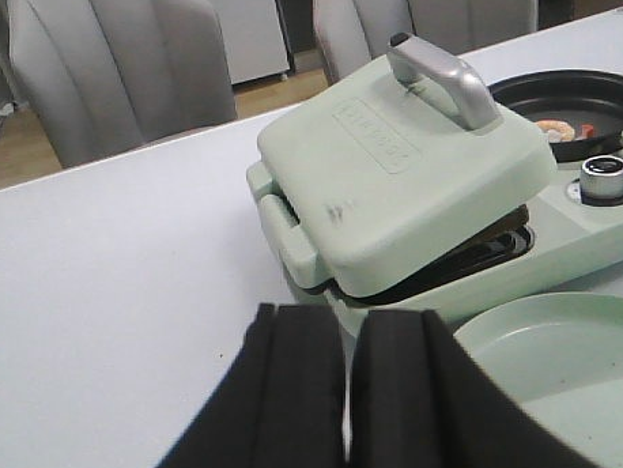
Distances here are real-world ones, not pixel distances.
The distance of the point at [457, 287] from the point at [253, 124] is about 53.9 cm.
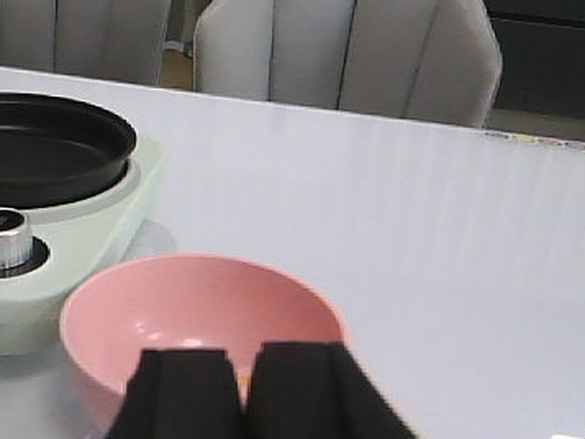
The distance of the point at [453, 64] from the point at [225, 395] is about 119.4 cm.
